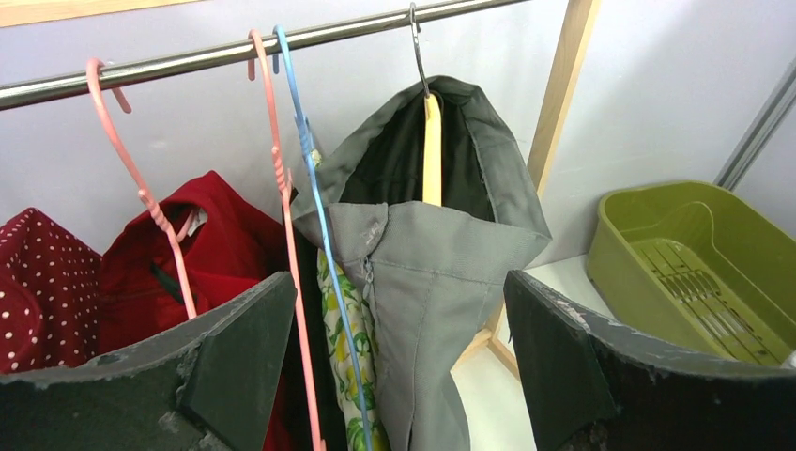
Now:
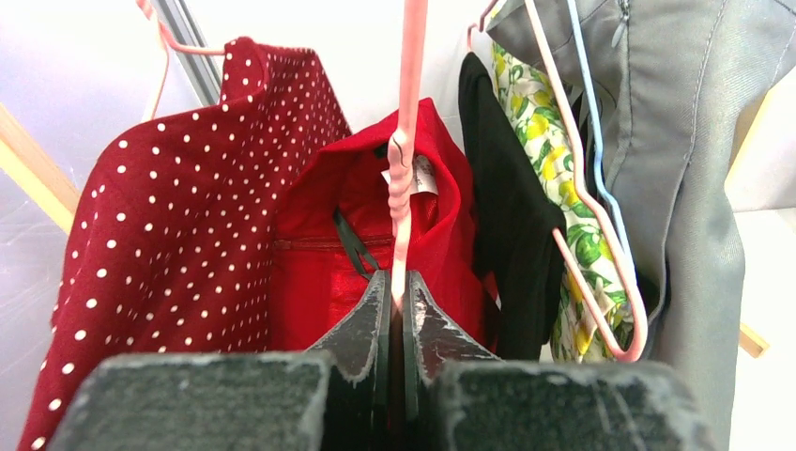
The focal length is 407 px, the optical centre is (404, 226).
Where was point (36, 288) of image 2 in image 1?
out of view
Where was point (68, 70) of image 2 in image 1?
out of view
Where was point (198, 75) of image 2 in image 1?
out of view
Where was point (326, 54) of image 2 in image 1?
[116, 186]
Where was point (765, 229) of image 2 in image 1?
[545, 283]
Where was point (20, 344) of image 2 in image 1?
out of view
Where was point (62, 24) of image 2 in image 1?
out of view
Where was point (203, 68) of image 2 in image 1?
out of view
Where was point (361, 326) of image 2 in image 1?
on the gripper
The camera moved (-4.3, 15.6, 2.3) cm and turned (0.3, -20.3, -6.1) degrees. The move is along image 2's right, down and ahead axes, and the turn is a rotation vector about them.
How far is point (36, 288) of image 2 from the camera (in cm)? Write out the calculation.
Match in image 1: out of view, so can't triangulate
Depth ≈ 32.4 cm
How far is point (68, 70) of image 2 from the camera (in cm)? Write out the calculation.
Match in image 1: out of view, so can't triangulate
Depth ≈ 35.9 cm
